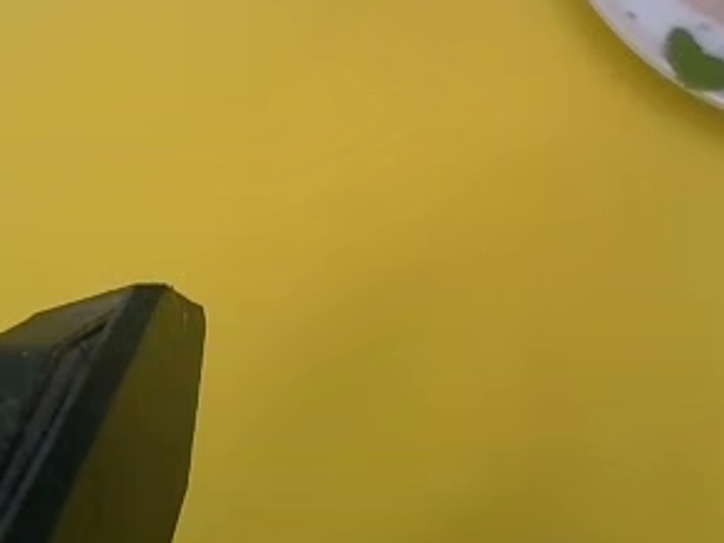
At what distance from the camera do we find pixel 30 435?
68mm

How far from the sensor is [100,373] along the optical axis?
75 millimetres

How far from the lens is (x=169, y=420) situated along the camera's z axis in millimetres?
90

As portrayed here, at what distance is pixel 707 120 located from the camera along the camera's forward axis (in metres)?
0.22

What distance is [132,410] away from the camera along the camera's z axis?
7.8 cm

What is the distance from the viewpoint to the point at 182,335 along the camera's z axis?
3.75 inches

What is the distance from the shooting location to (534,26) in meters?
0.23
